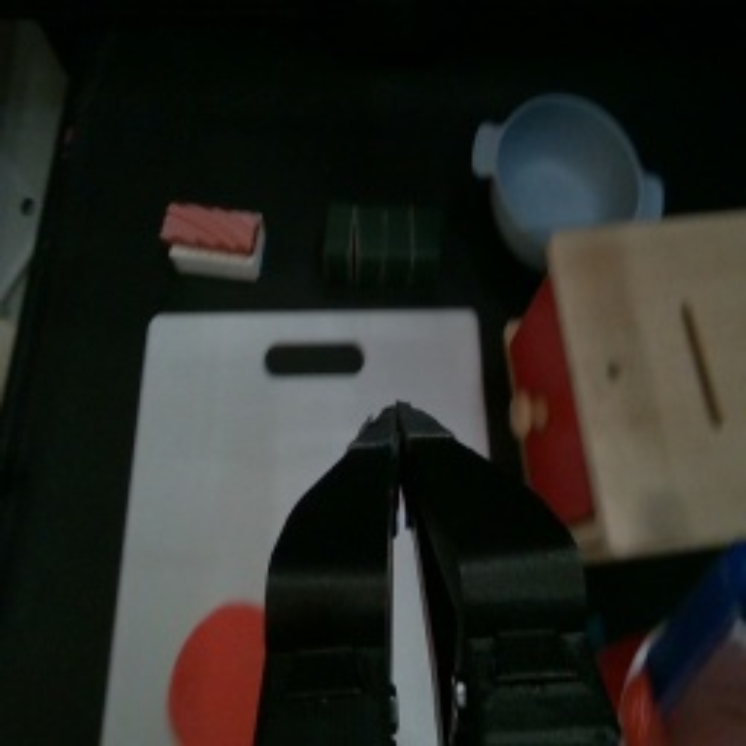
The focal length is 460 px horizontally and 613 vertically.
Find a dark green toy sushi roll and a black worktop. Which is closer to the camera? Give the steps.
Dark green toy sushi roll: at (380, 234), depth ≈ 36.5 cm
Black worktop: at (292, 132), depth ≈ 42.8 cm
Depths: 36.5 < 42.8
Answer: dark green toy sushi roll
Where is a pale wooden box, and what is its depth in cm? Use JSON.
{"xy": [668, 345], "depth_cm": 26.2}
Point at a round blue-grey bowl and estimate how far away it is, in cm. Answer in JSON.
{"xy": [569, 167], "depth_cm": 40.8}
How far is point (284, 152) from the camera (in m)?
0.42
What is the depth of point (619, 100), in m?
0.44
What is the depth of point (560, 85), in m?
0.44
